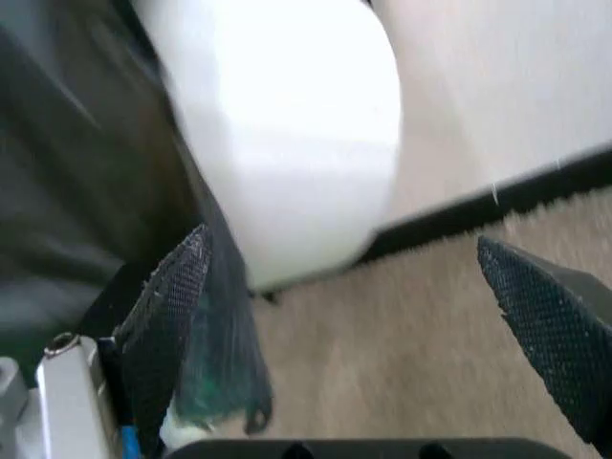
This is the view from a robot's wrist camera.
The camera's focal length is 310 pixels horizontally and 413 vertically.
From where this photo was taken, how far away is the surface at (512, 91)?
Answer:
37.0 centimetres
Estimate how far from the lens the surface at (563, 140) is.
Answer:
39.0 centimetres
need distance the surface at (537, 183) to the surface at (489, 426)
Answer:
25.6 centimetres
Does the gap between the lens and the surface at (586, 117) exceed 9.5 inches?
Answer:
Yes
